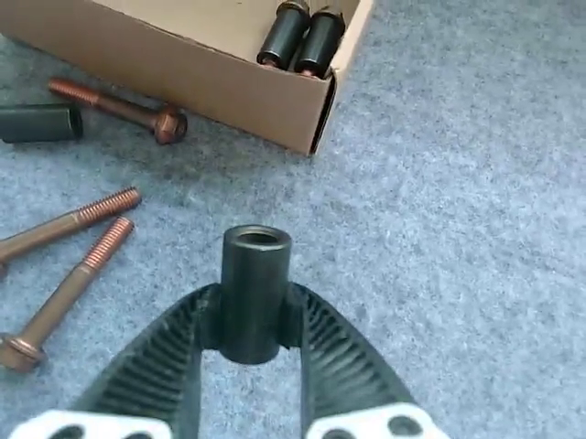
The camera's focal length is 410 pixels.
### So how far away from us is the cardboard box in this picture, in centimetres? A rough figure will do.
18 centimetres

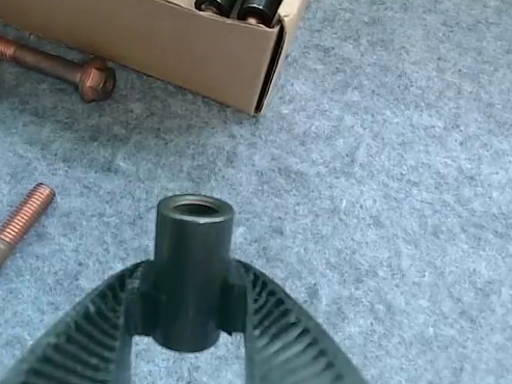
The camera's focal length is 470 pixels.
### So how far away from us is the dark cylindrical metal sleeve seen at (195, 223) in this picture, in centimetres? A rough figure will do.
11 centimetres

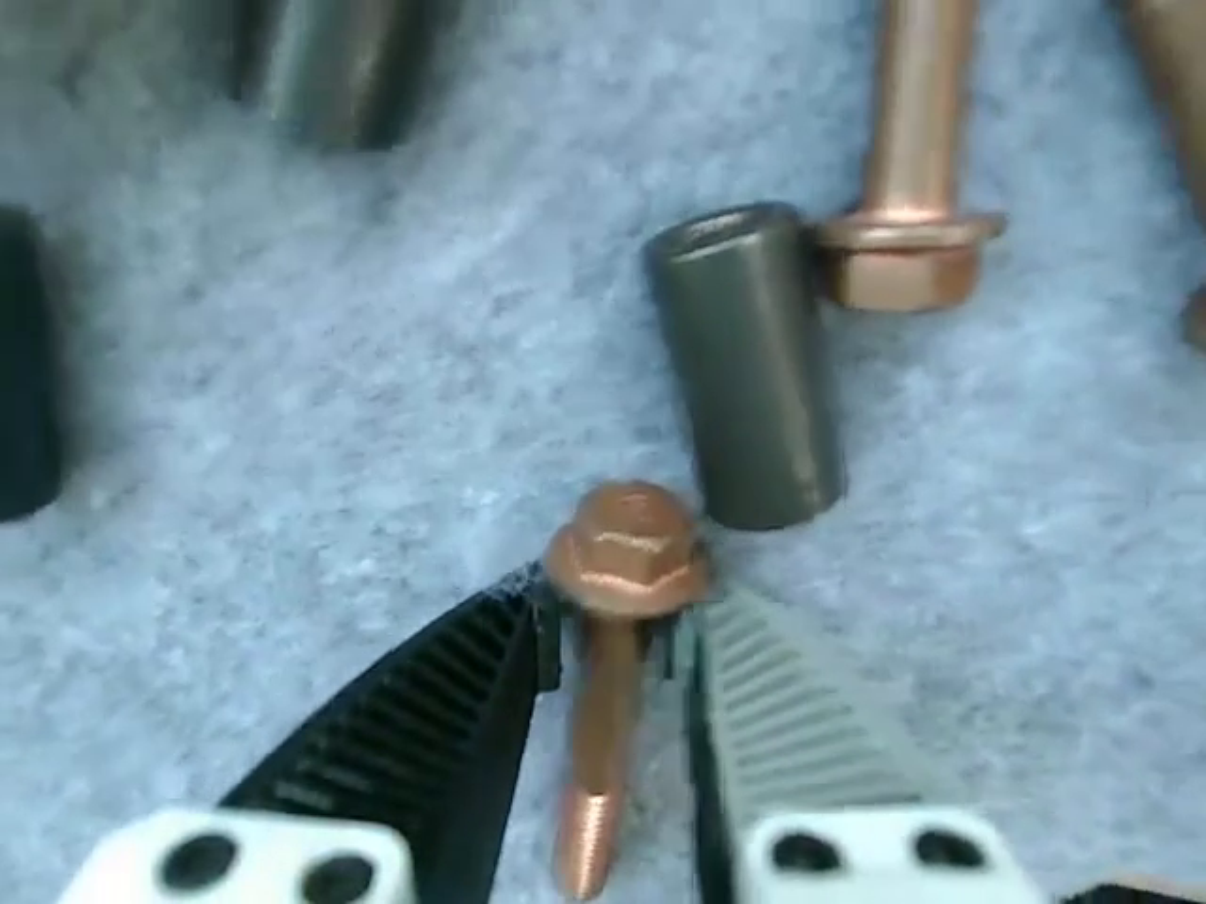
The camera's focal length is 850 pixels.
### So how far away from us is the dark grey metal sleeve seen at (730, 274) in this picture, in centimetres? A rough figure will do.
8 centimetres

